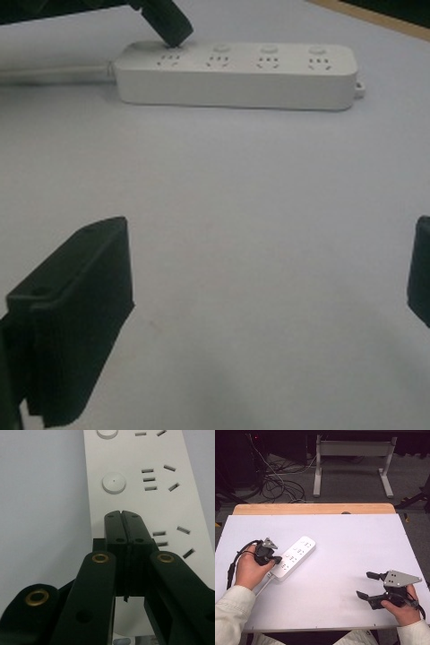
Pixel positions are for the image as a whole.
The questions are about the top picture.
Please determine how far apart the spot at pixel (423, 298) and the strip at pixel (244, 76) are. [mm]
~253 millimeters

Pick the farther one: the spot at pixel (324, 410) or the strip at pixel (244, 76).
the strip at pixel (244, 76)

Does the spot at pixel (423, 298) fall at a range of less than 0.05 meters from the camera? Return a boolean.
false

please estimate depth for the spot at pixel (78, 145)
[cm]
~29.0 centimeters

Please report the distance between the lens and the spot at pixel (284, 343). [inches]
~6.7 inches

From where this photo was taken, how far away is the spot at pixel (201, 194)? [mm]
~246 millimeters

